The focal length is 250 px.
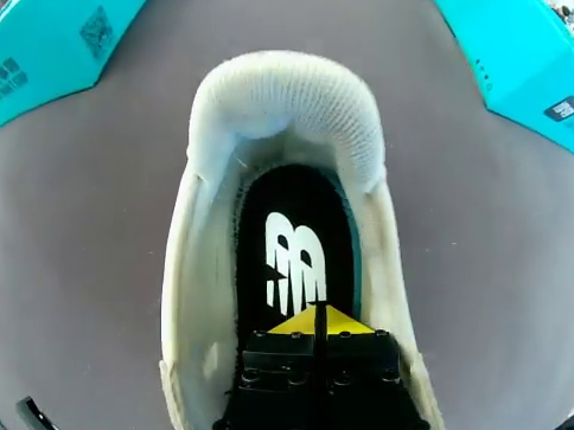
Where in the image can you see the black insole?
(293, 209)

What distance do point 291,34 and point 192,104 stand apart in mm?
111

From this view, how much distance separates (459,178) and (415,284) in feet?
0.332

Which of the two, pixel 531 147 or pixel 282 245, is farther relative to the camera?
pixel 531 147

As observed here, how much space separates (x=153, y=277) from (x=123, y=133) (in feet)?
0.368

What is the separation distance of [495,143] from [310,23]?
229mm

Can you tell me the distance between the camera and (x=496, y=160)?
0.183m

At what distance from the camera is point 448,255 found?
0.162 m

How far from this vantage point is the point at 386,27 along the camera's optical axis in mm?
201

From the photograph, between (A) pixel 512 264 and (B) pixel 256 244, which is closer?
(B) pixel 256 244

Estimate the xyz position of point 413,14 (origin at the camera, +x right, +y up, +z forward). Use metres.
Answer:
(0.151, 0.264, 0.214)

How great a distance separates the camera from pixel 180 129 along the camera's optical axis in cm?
16.2

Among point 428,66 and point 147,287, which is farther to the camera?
point 428,66

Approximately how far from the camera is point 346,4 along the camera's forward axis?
204 mm

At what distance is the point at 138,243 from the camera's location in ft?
0.482

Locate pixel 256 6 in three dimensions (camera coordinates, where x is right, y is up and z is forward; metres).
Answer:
(-0.041, 0.215, 0.192)

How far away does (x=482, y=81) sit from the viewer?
19.1 cm

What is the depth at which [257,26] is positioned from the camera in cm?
18.6
